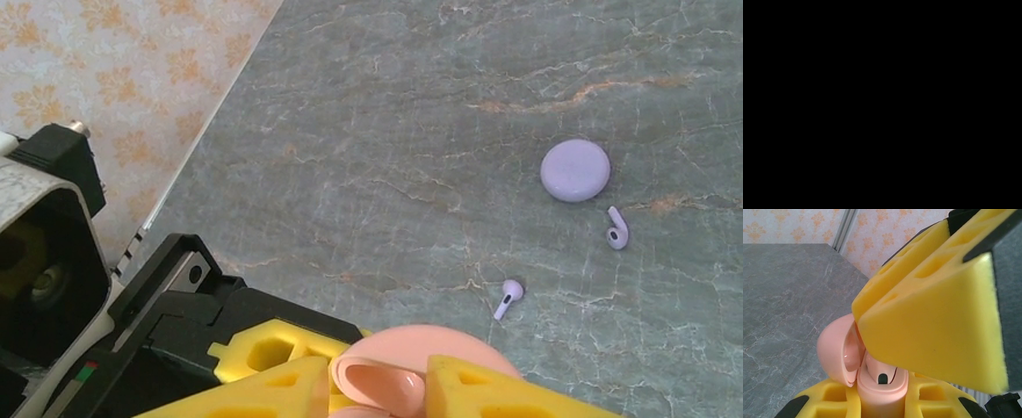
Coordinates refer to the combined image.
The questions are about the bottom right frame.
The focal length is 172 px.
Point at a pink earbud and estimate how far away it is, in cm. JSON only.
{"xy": [883, 373], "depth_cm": 6.3}
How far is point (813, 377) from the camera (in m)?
0.319
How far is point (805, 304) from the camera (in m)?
0.437
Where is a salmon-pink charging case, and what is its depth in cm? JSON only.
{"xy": [881, 394], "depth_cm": 5.9}
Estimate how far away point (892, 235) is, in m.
0.669
